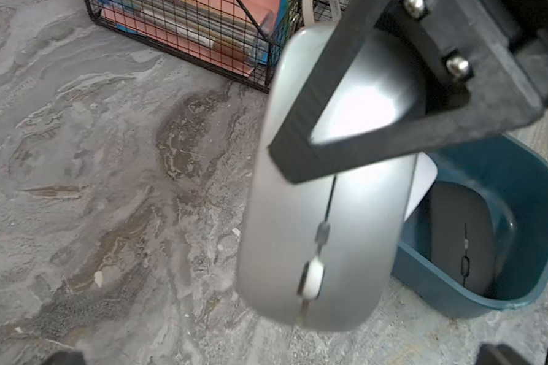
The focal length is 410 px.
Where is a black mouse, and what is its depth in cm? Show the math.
Location: (460, 228)
Edge pixels: (431, 239), (493, 237)
Apparent size = sqrt((493 - 431)^2 + (239 - 237)^2) = 62 px
True size: about 5.6 cm
Distance = focal length * true size / apparent size = 410 * 5.6 / 62 = 37.0 cm
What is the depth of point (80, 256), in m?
0.344
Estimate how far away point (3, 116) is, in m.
0.418
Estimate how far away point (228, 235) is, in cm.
36.8
